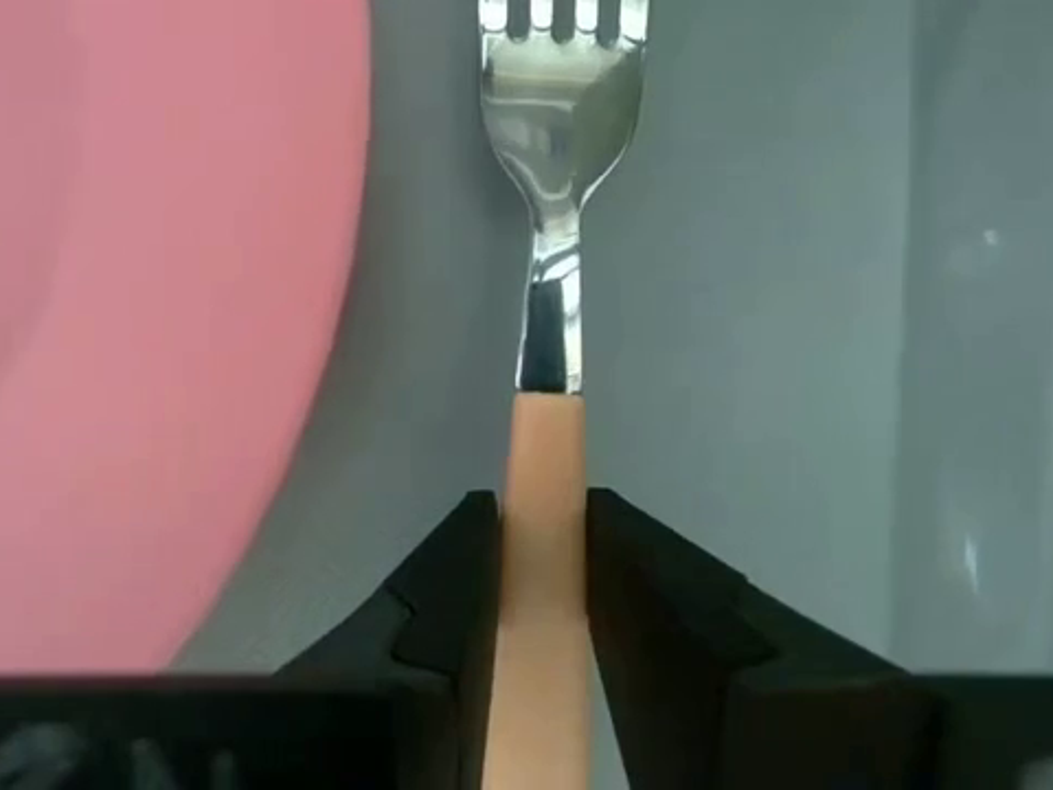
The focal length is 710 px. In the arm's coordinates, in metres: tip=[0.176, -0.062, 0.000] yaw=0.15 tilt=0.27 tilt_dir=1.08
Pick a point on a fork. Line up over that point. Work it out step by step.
Fork: at (542, 330)
Going straight down, the gripper lands at: (546, 514)
Offset right in the image ≈ -0.002 m
Offset up in the image ≈ 0.029 m
Image right, in the arm's axes = (cos(yaw), sin(yaw)) = (cos(0.15), sin(0.15)) = (0.989, 0.149)
Image up, in the arm's axes = (-sin(yaw), cos(yaw)) = (-0.149, 0.989)
Move = offset right * image right + offset up * image up = -0.002 * (0.989, 0.149) + 0.029 * (-0.149, 0.989) = (-0.006, 0.028) m
Target = tip + move = (0.176, -0.062) + (-0.006, 0.028) = (0.170, -0.034) m
Distance to move = sqrt((-0.006)^2 + 0.028^2) = 0.029 m
Lined up already (within 0.02 m)? 0.029 >= 0.02, so no
